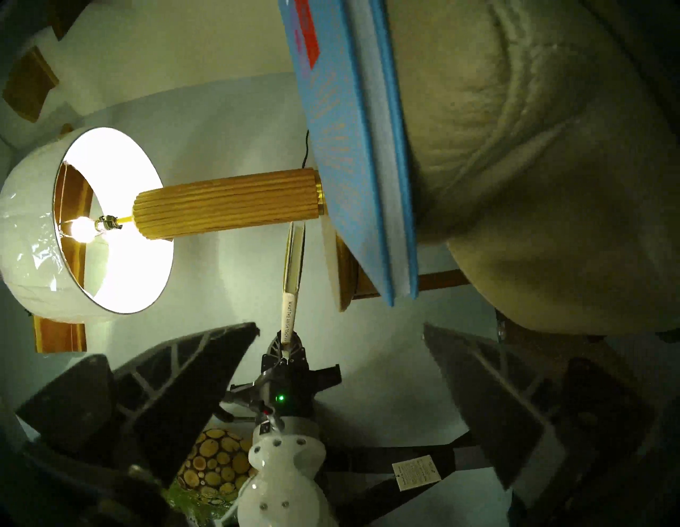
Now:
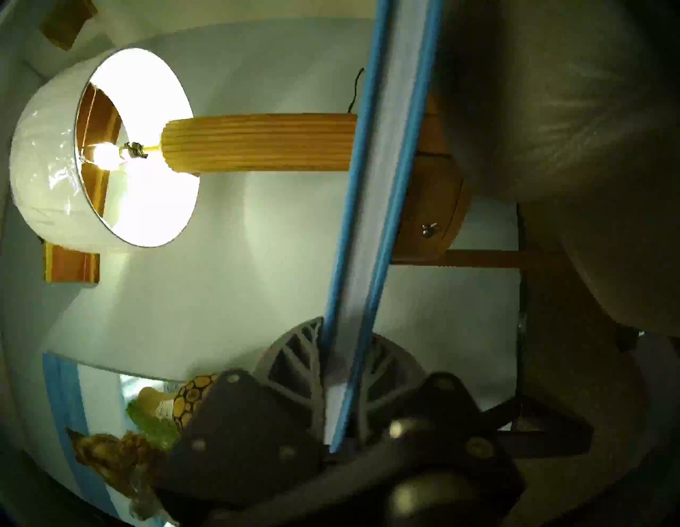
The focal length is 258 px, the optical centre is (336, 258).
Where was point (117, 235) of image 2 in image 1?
[100, 305]
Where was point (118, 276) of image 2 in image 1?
[104, 342]
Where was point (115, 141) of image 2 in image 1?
[89, 213]
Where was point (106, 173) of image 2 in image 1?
[83, 245]
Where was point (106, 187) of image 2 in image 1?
[84, 257]
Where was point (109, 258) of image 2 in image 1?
[94, 327]
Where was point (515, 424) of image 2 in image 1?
hidden
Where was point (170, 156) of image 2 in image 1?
[143, 225]
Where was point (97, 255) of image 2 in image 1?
[82, 325]
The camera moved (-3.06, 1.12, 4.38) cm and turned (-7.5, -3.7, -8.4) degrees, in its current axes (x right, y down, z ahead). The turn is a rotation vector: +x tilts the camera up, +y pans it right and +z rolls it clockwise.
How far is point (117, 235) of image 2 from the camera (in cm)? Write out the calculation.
In image 1: (100, 305)
Lens distortion: too large to triangulate
Depth ≈ 44.3 cm
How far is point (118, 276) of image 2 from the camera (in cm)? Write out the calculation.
In image 1: (104, 342)
Lens distortion: too large to triangulate
Depth ≈ 85.7 cm
